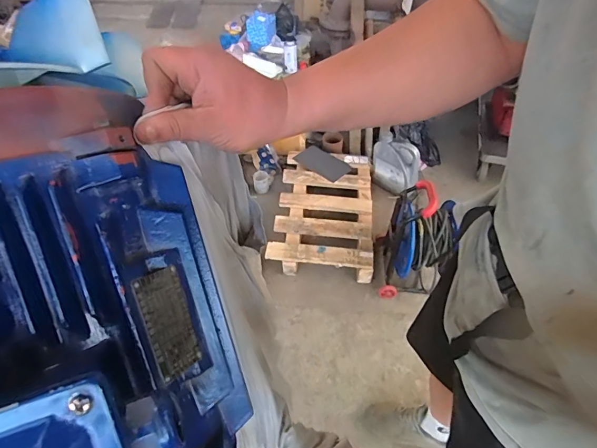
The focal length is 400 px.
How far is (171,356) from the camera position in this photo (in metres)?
0.294

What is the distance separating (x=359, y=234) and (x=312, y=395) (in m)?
0.735

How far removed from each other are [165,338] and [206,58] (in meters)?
0.230

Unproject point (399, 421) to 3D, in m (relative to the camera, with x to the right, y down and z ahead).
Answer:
(0.325, 0.635, 1.274)

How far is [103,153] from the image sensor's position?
289mm

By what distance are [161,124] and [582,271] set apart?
346 millimetres

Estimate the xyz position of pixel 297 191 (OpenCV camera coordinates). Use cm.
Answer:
(-0.4, -16.7, 203.5)

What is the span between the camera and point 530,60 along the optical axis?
0.314m

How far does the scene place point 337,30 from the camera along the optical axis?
211.5 cm

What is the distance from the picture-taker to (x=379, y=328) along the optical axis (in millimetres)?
1581

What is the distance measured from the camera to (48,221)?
277mm

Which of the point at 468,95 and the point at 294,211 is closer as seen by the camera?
the point at 468,95

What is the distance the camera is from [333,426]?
1282 millimetres

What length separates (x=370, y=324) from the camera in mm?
1594

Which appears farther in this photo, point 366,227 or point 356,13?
point 356,13

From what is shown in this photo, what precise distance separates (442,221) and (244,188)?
47.09 inches

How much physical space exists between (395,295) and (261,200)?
0.792 m

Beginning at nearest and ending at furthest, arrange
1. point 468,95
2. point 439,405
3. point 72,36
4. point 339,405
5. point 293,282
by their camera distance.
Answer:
point 72,36
point 468,95
point 439,405
point 339,405
point 293,282

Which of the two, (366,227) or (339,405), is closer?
(339,405)

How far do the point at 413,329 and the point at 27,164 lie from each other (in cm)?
82.6

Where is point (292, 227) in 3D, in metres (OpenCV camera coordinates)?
(-0.028, 0.018, 1.808)

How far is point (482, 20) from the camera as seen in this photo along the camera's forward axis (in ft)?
1.193

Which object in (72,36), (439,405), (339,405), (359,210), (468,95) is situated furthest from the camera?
(359,210)
